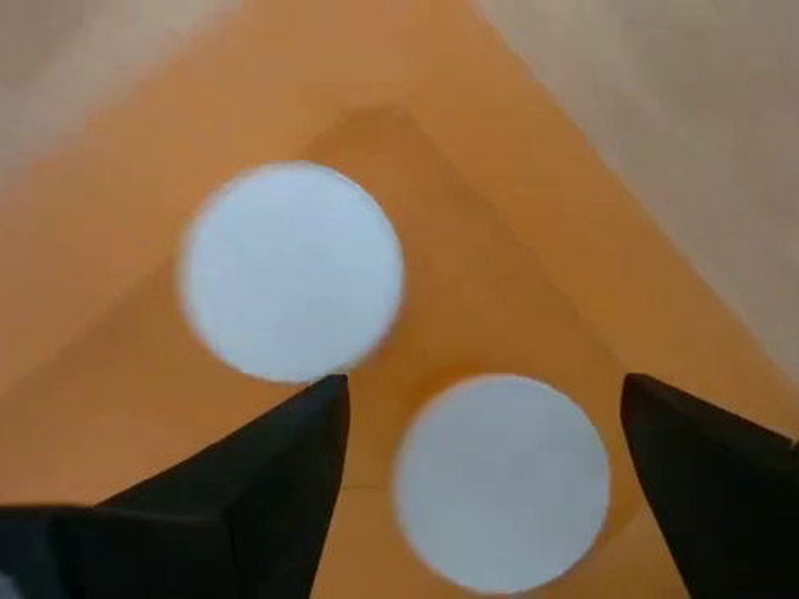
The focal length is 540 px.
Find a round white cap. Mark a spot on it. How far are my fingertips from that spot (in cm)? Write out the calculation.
Where the fingertips would meet: at (485, 391), depth ≈ 10.9 cm
Round white cap: at (290, 277), depth ≈ 10.8 cm
Forward = object depth − fingertip depth = 10.8 − 10.9 = -0.1 cm
Right of the fingertips ≈ -3.9 cm
Down from the fingertips ≈ -2.3 cm
Total distance = √(forward² + right² + down²) = √((-0.1)² + (-3.9)² + (-2.3)²) = 4.5 cm
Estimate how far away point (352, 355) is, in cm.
10.7
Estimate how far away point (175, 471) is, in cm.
6.6
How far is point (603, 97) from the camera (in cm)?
18.2
